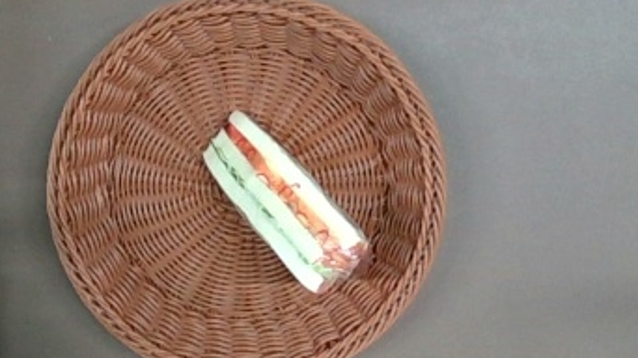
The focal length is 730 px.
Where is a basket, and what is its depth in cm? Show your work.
Position in the image: (159, 254)
Edge pixels: (47, 188), (444, 188)
Span in pixels = 444 − 47 = 397 px
Real span ≈ 29.0 cm
Distance from the camera = focal length × real span / span in pixels = 730 × 29.0 / 397 = 53.3 cm
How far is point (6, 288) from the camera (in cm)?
60.8
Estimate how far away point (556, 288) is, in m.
0.591
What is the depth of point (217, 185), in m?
0.564
